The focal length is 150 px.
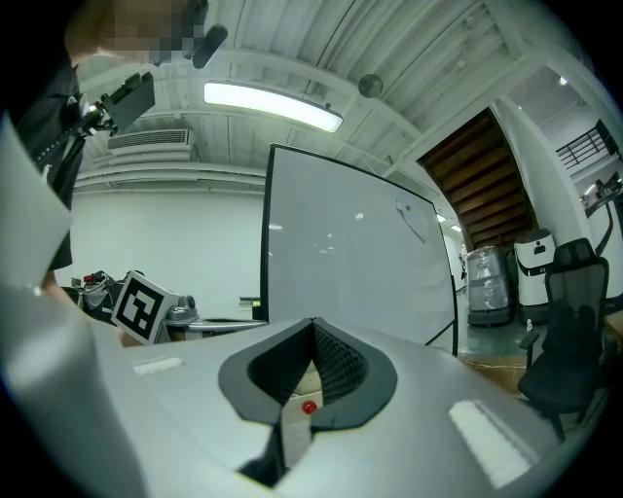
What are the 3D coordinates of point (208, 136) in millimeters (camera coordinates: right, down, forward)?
(-1243, -1327, 1290)

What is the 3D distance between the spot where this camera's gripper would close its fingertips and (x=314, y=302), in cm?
33.7

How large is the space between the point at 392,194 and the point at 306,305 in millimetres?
740

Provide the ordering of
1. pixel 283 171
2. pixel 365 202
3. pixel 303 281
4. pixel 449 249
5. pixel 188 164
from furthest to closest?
pixel 449 249 → pixel 188 164 → pixel 365 202 → pixel 283 171 → pixel 303 281

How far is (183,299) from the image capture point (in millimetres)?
156

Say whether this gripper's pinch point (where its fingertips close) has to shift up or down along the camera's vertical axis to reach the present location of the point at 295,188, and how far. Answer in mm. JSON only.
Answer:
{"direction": "up", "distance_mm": 267}

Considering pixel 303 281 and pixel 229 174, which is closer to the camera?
pixel 303 281

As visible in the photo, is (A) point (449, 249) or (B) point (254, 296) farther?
(A) point (449, 249)

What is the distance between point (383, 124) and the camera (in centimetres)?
130.4

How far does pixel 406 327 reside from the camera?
535 mm

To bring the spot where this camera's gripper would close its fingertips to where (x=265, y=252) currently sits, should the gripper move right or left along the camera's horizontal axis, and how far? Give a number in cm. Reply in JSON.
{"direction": "left", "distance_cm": 13.1}

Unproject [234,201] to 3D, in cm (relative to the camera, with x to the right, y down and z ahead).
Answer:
(-115.8, -67.2, 196.7)

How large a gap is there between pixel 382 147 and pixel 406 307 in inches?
78.38

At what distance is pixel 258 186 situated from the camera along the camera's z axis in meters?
2.060

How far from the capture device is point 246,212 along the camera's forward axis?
1.999 m

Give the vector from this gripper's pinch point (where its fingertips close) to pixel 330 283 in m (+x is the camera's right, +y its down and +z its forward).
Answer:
(0.064, 0.063, 0.353)

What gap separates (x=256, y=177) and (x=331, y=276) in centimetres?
191.0

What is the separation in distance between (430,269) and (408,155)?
149.6 cm

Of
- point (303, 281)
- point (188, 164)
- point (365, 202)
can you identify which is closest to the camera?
point (303, 281)

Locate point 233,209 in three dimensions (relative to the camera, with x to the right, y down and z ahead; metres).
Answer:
(-1.147, -0.545, 1.937)

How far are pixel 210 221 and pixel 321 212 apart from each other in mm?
1936

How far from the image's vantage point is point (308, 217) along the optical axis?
1.620ft

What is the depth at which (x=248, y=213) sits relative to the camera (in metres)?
2.006

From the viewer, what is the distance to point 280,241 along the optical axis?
1.441ft

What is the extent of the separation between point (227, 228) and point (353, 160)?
2022mm

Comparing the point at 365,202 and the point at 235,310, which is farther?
the point at 235,310

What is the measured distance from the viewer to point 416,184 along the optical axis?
207.7cm
